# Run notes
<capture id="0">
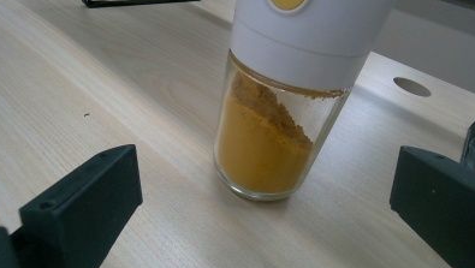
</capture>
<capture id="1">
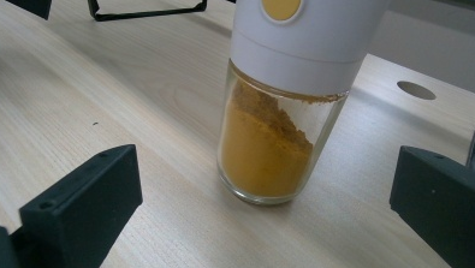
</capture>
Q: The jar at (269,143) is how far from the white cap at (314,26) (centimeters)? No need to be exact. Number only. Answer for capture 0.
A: 5
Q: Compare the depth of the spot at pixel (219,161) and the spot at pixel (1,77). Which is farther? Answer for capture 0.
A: spot at pixel (1,77)
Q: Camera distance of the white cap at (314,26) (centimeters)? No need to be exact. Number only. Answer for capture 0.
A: 8
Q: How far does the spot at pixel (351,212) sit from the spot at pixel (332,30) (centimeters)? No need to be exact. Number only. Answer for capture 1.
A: 11
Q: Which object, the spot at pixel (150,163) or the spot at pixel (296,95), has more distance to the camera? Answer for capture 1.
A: spot at pixel (150,163)
